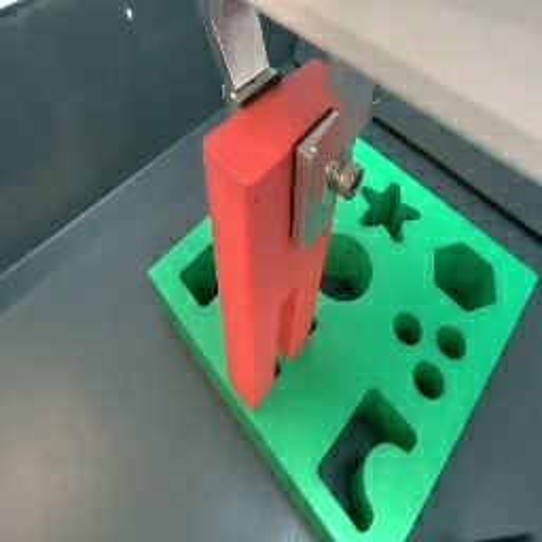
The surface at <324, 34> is 234 millimeters above the table.
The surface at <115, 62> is 90 millimeters above the table.
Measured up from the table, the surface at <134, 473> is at 0 millimeters.
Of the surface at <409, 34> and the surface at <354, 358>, the surface at <354, 358> is lower.
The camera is 276 millimeters above the table.
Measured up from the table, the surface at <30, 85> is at 106 millimeters.
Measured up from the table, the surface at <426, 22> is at 244 millimeters.
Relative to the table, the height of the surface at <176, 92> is 42 millimeters.
